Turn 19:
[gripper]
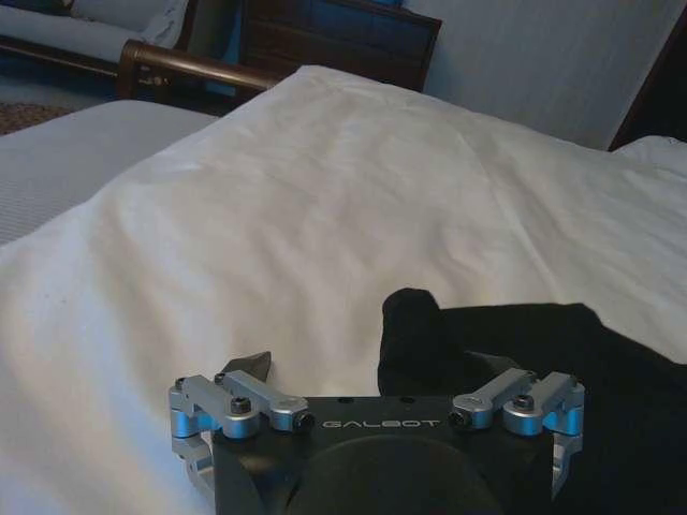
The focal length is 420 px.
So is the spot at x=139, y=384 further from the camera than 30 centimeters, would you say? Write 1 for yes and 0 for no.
0

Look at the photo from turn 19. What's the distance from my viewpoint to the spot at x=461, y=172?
57.9 centimeters.

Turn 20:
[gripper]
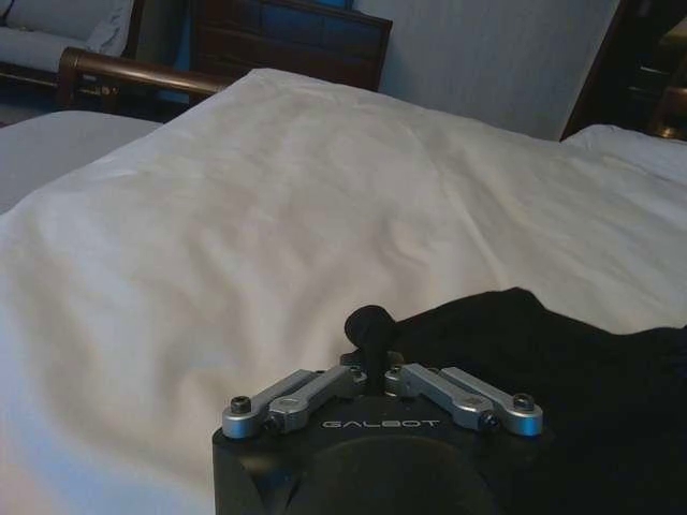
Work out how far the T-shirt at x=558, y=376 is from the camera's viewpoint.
24.0 centimeters.

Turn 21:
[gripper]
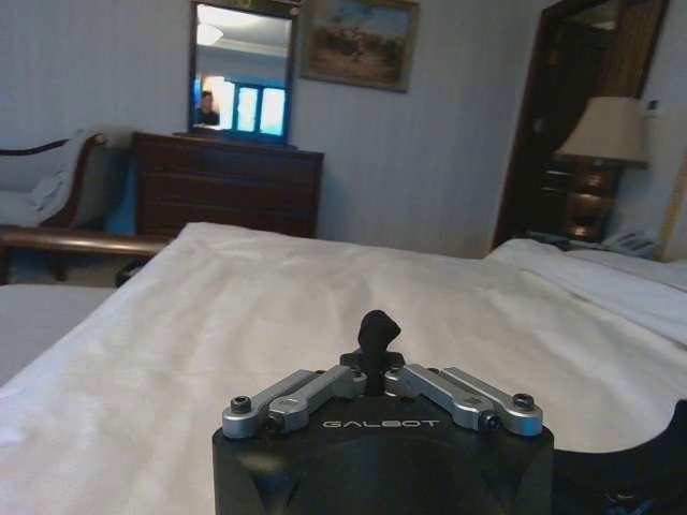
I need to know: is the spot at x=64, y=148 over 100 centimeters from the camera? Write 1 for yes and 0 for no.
1

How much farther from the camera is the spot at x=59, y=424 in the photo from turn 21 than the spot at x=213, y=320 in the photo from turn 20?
17.0 centimeters.

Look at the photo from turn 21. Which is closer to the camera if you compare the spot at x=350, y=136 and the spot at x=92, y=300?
The spot at x=92, y=300.

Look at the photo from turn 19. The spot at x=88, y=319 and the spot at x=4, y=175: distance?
65.8 centimeters.

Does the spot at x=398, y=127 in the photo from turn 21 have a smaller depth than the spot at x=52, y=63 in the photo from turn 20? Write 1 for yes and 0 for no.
0

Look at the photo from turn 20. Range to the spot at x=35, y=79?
225.7 centimeters.

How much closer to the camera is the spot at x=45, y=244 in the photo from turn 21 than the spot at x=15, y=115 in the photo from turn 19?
85.3 centimeters.

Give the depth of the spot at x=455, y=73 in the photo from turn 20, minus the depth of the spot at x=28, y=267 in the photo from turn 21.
59.3 centimeters.

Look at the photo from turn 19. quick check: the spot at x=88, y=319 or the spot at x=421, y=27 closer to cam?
The spot at x=88, y=319.

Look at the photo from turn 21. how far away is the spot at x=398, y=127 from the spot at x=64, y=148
220.8 centimeters.

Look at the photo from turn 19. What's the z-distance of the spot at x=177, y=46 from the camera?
230.1 centimeters.

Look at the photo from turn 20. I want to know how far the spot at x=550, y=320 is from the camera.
27.7 centimeters.

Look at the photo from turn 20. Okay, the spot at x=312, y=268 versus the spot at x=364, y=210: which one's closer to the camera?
The spot at x=312, y=268.

